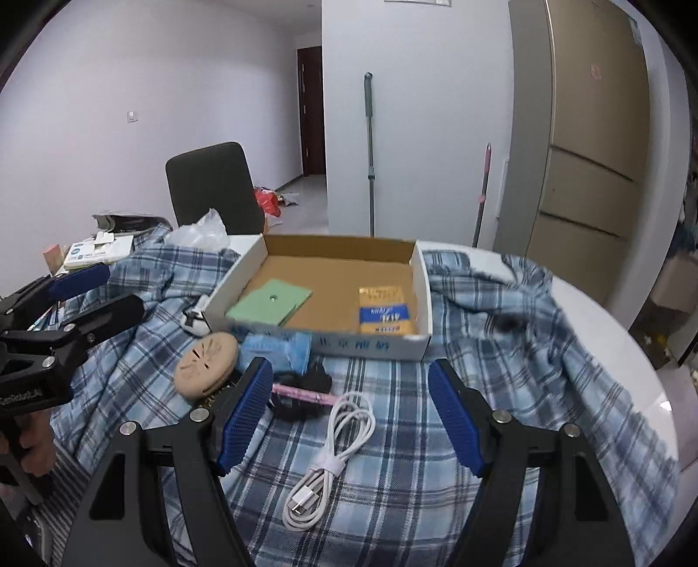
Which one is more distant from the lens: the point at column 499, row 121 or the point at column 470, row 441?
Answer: point at column 499, row 121
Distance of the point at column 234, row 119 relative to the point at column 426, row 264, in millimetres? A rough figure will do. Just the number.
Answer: 2711
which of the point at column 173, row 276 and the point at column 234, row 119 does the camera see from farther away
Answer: point at column 234, row 119
